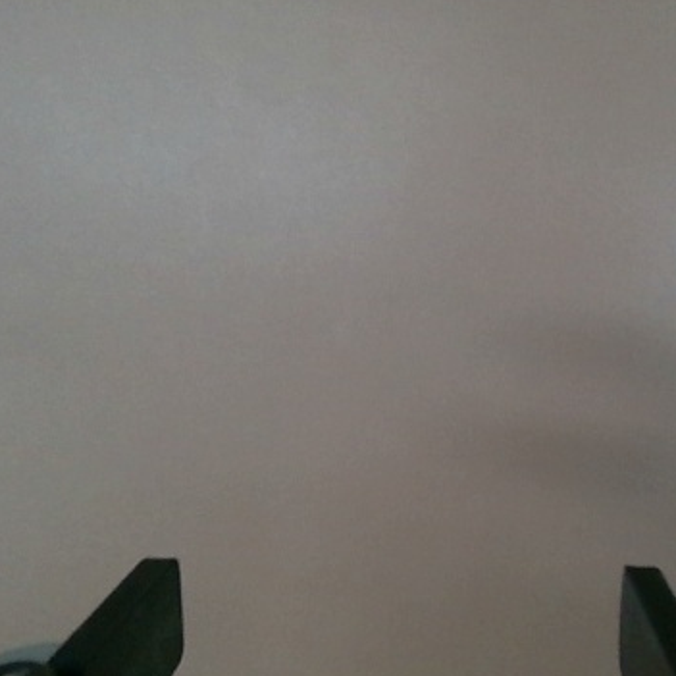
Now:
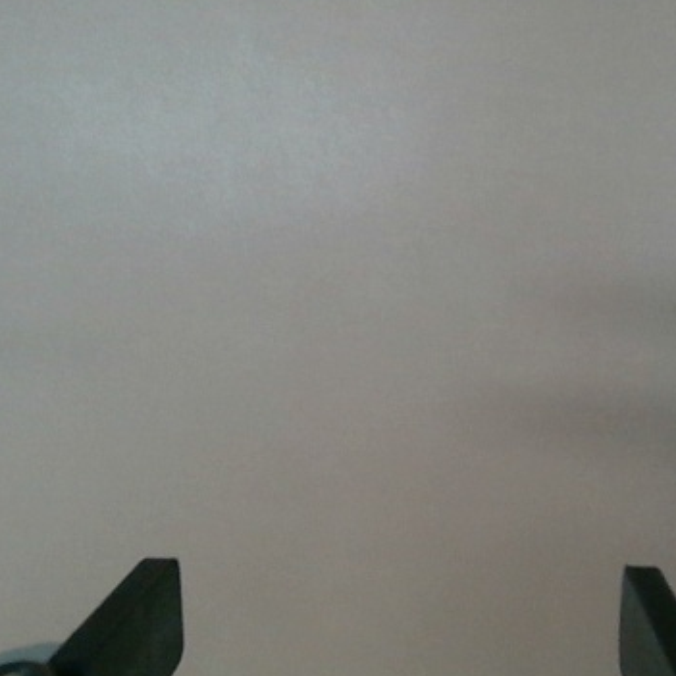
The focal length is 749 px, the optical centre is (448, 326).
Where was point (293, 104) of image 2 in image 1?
[275, 149]
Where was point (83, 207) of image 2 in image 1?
[56, 232]
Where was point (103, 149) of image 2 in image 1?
[81, 177]
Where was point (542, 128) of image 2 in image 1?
[512, 190]
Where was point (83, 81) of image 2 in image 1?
[68, 110]
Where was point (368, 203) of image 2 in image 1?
[341, 249]
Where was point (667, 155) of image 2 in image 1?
[629, 225]
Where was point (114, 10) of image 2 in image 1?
[105, 44]
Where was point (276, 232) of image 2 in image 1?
[248, 270]
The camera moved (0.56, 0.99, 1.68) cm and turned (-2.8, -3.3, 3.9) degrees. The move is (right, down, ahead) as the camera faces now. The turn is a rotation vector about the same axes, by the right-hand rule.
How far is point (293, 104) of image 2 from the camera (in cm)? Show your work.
Same point in image 1: (275, 149)
Lens distortion: small
With the camera's turn undone = (275, 149) rotated by (2.8, 3.3, -3.9) degrees = (305, 123)
Shift in y = 123 - 104 = 19 px
Pixels from centre = 123 - 326 = -203 px
Depth = (focal length * move down - pixels from centre * move ahead) / shift = (749 * 0.99 - (-203) * 1.68) / 19 = (741.51 - (-341.04)) / 19 = 1082.55 / 19 = 57.0 cm
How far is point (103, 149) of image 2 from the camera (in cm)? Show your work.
Same point in image 1: (81, 177)
Lens distortion: small
With the camera's turn undone = (81, 177) rotated by (2.8, 3.3, -3.9) degrees = (119, 167)
Shift in y = 167 - 149 = 18 px
Pixels from centre = 167 - 326 = -159 px
Depth = (focal length * move down - pixels from centre * move ahead) / shift = (749 * 0.99 - (-159) * 1.68) / 18 = (741.51 - (-267.12)) / 18 = 1008.63 / 18 = 56.0 cm
